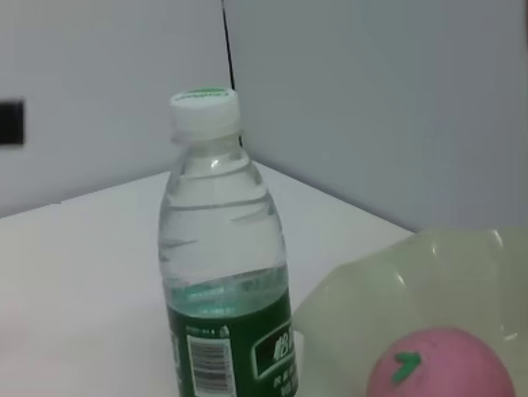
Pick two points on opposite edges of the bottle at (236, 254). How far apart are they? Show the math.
Real size ≈ 5.7 cm
Opposite edges: (161, 263), (283, 249)
Size in the image = √((283 - 161)² + (263 - 249)²) = 123 px
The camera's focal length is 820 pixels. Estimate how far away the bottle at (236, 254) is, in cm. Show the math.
Distance from the camera = focal length · real size / size in the image = 820 · 5.7 / 123 = 38.0 cm
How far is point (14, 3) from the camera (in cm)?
74.2
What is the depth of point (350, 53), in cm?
65.6
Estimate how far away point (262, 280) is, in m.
0.373
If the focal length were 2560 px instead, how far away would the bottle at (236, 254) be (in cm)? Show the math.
Distance from the camera = focal length · real size / size in the image = 2560 · 5.7 / 123 = 118.6 cm
